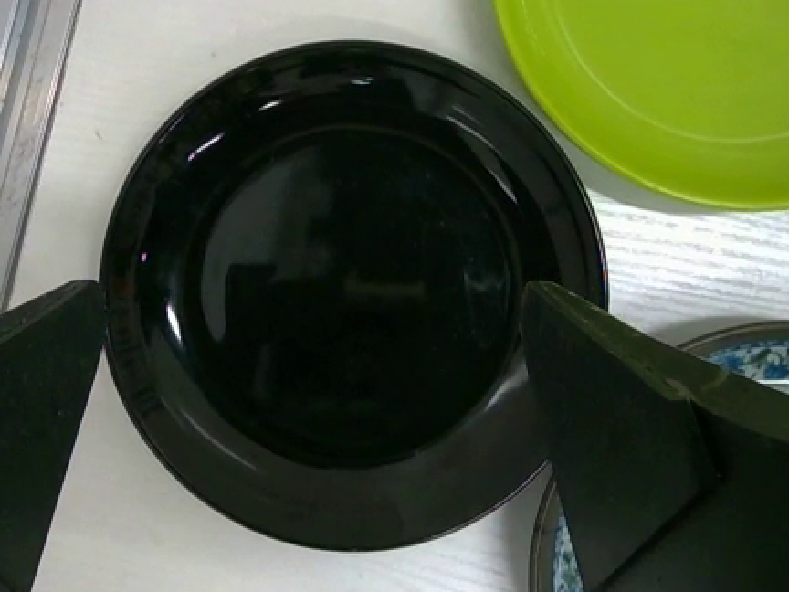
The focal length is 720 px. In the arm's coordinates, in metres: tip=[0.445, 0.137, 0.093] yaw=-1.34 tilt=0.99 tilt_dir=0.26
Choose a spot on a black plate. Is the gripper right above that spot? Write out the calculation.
Black plate: at (333, 229)
Going straight down, the gripper lands at: (340, 295)
Error right in the picture ≈ -0.002 m
Error up in the picture ≈ 0.021 m
Picture right, in the arm's axes = (cos(yaw), sin(yaw)) = (cos(-1.34), sin(-1.34)) = (0.229, -0.973)
Picture up, in the arm's axes = (-sin(yaw), cos(yaw)) = (0.973, 0.229)
Move = error right × picture right + error up × picture up = -0.002 × (0.229, -0.973) + 0.021 × (0.973, 0.229) = (0.020, 0.007) m
Target = tip + move = (0.445, 0.137) + (0.020, 0.007) = (0.465, 0.144) m
Distance to move = √(0.020² + 0.007²) = 0.021 m
Lined up (within 0.02 m)? 0.021 ≥ 0.02, so no
